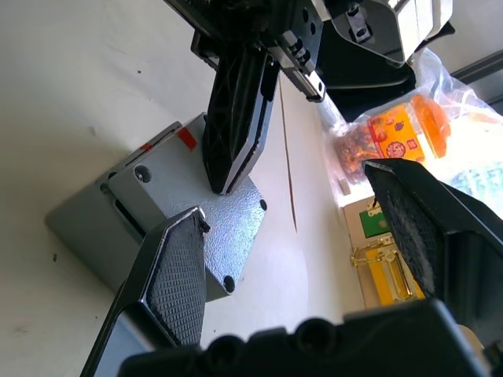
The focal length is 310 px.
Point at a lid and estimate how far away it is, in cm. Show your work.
Pixel: (432, 118)
Edge pixels: (423, 97), (446, 150)
Size in pixels = sqrt((446 - 423)**2 + (150 - 97)**2) = 58 px
True size ~ 9.0 cm
Distance = focal length * true size / size in pixels = 310 * 9.0 / 58 = 48.1 cm
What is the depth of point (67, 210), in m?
0.105
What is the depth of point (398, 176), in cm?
7.7
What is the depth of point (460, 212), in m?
0.063
